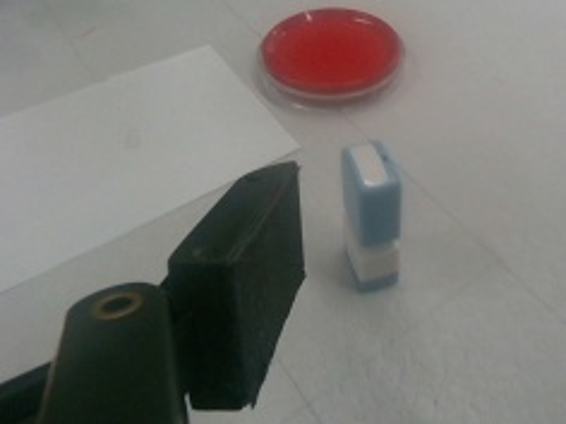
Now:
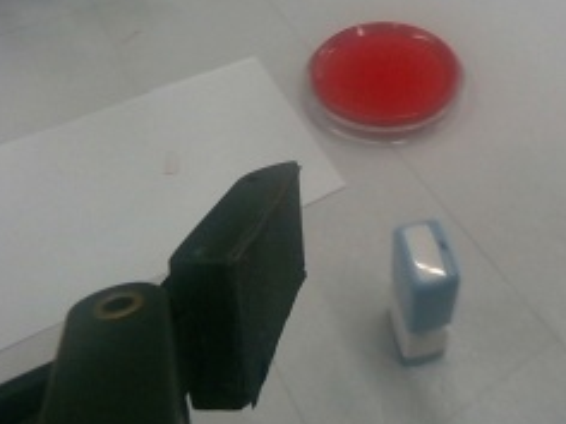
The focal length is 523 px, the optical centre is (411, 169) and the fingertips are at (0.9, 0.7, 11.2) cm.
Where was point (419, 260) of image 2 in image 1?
[366, 177]
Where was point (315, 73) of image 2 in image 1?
[266, 53]
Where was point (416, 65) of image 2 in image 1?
[360, 43]
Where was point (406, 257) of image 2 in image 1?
[354, 172]
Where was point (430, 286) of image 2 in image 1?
[374, 190]
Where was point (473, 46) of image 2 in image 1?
[412, 27]
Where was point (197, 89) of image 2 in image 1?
[154, 75]
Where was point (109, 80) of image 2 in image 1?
[65, 72]
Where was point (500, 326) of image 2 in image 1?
[447, 255]
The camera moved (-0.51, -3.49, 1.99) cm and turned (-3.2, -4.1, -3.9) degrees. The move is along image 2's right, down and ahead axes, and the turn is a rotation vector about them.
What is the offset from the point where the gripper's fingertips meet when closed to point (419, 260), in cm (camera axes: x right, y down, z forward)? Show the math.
Match in image 1: (366, 177)
Lens distortion: small
Corrected for the turn = (366, 177) rotated by (3.2, 4.1, 3.9) degrees = (404, 146)
Parallax in y = 146 - 260 = -114 px
Pixels from centre = 146 - 169 = -23 px
Depth = (focal length * move down - pixels from centre * move ahead) / parallax = (523 * (-3.49) - (-23) * 1.99) / (-114) = (-1825.27 - (-45.77)) / (-114) = -1779.5 / (-114) = 15.6 cm
Right of the camera = (x - centre x) * depth / focal length = (419 - 411) * 15.6 / 523 = 0.2 cm
Down from the camera = (y - centre y) * depth / focal length = (260 - 169) * 15.6 / 523 = 2.7 cm
From the fingertips = (right, down, depth) - fingertips = (0.2, 2.7, 15.6) - (0.9, 0.7, 11.2) = (-0.7, 2.0, 4.4) cm
Between the fingers? no
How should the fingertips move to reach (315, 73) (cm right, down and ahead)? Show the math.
Match in image 1: (266, 53)
Lens distortion: small
Corrected for the turn = (266, 53) rotated by (3.2, 4.1, 3.9) degrees = (313, 16)
Parallax in y = 16 - 73 = -57 px
Pixels from centre = 16 - 169 = -153 px
Depth = (focal length * move down - pixels from centre * move ahead) / parallax = (523 * (-3.49) - (-153) * 1.99) / (-57) = (-1825.27 - (-304.47)) / (-57) = -1520.8 / (-57) = 26.7 cm
Right of the camera = (x - centre x) * depth / focal length = (315 - 411) * 26.7 / 523 = -4.9 cm
Down from the camera = (y - centre y) * depth / focal length = (73 - 169) * 26.7 / 523 = -4.9 cm
From the fingertips = (right, down, depth) - fingertips = (-4.9, -4.9, 26.7) - (0.9, 0.7, 11.2) = (-5.8, -5.6, 15.5) cm
Between the fingers? no
